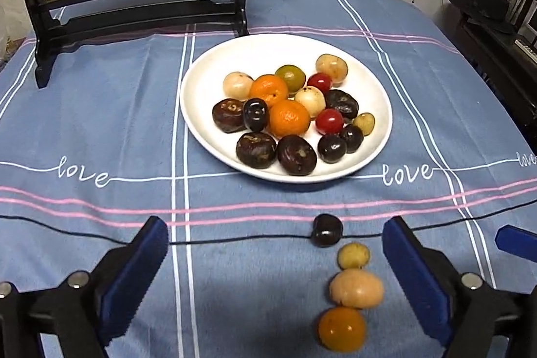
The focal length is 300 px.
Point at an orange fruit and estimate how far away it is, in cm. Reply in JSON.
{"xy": [269, 87], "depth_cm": 33.8}
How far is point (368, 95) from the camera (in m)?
0.386
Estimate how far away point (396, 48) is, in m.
0.482
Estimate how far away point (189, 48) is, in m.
0.448
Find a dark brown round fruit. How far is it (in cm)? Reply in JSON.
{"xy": [297, 156], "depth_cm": 29.1}
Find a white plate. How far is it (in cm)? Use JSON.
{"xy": [256, 55], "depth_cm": 42.0}
